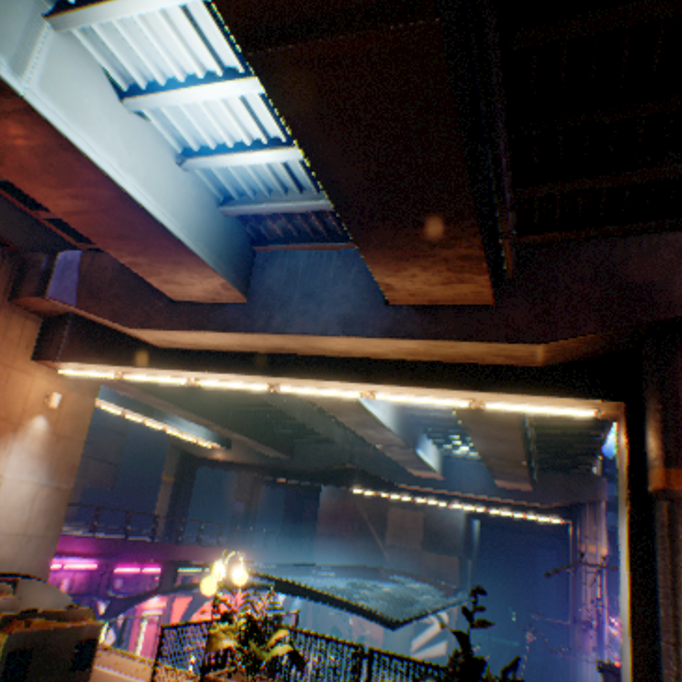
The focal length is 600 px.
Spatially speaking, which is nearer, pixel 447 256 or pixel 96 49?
pixel 96 49

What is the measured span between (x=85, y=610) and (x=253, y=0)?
8.81 m

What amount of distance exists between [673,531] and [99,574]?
2401 centimetres

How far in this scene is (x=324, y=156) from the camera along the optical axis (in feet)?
26.2

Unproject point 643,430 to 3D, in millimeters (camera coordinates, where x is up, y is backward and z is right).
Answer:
(-1590, -11973, 5467)

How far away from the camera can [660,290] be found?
1135cm

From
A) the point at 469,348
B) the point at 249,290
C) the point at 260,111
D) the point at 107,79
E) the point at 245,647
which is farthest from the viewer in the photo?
the point at 249,290

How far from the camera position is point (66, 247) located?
18.2m

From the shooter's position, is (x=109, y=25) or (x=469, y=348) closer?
(x=109, y=25)

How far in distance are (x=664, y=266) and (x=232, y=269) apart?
27.3 feet

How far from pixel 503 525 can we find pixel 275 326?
61087 mm

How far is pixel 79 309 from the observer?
598 inches

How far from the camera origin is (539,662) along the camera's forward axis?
78.4 metres

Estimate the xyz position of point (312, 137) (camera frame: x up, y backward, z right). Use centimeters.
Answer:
(266, -761, -40)

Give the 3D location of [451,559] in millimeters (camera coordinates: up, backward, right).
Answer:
(-17294, -50737, 8400)

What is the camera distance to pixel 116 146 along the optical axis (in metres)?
9.16

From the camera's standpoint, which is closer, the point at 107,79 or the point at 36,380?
the point at 107,79

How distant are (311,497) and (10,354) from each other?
2424 inches

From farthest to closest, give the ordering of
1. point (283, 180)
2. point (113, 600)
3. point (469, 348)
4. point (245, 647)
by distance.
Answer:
point (113, 600), point (469, 348), point (283, 180), point (245, 647)

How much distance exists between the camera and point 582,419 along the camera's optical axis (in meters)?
27.6

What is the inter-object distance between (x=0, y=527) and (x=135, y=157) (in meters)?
12.4

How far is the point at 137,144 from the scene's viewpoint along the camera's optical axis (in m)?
9.65

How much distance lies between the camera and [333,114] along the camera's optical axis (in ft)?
23.4
